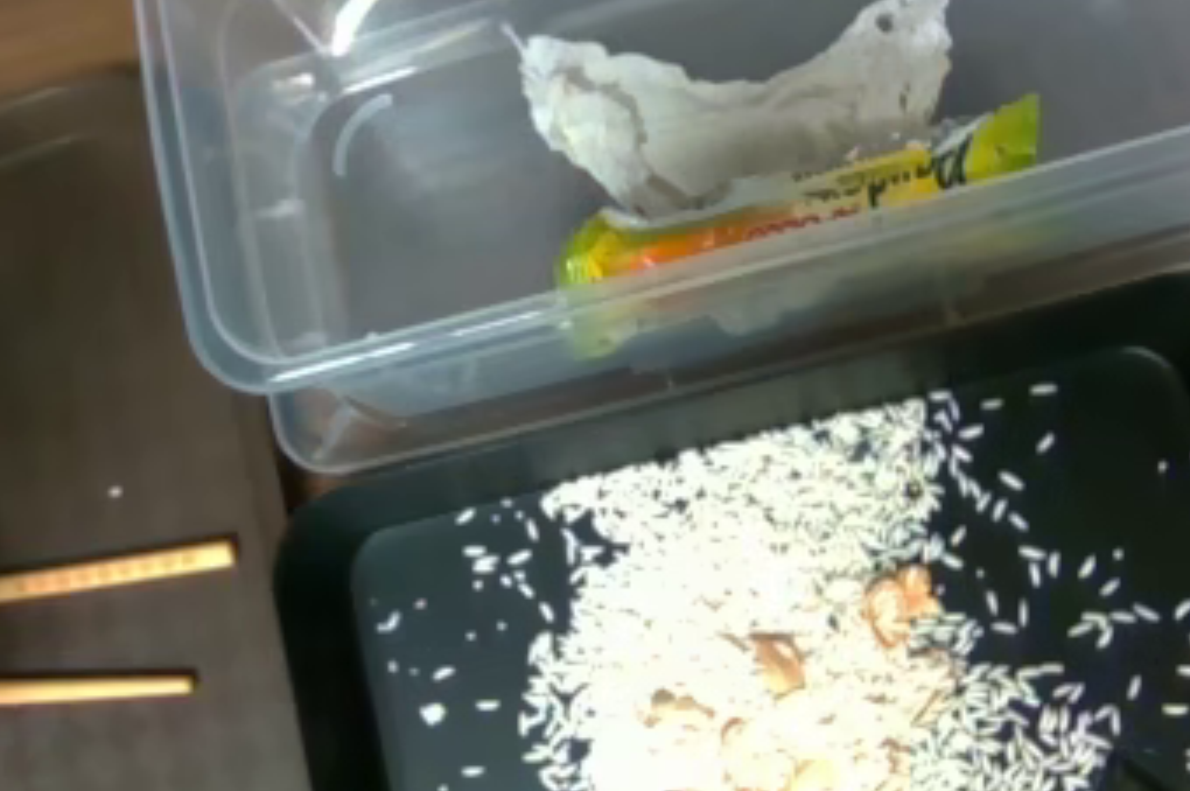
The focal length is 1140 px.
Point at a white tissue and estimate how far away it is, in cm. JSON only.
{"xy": [663, 134], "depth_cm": 33.0}
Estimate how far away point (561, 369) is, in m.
0.323
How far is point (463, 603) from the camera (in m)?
0.343
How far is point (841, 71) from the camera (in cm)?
32.8
